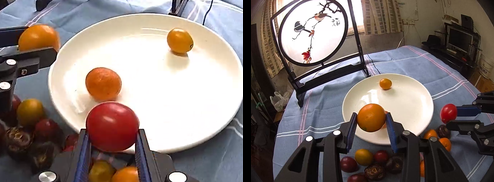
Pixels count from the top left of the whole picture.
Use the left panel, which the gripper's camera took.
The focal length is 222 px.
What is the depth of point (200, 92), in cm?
27.2
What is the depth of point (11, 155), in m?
0.23
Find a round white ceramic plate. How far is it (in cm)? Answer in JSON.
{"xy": [202, 122], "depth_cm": 23.4}
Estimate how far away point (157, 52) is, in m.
0.34
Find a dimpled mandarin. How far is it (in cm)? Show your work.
Location: (103, 82)
Edge pixels: (85, 86), (121, 82)
Apparent size = sqrt((121 - 85)^2 + (86 - 82)^2) = 36 px
Actual size: about 4.3 cm
Distance from the camera = focal length * actual size / apparent size = 222 * 4.3 / 36 = 26.5 cm
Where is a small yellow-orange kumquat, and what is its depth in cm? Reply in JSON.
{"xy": [179, 40], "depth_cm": 31.2}
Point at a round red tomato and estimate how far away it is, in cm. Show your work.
Location: (112, 126)
Edge pixels: (85, 127), (139, 127)
Apparent size = 139 - 85 = 54 px
Actual size: about 2.9 cm
Distance from the camera = focal length * actual size / apparent size = 222 * 2.9 / 54 = 11.9 cm
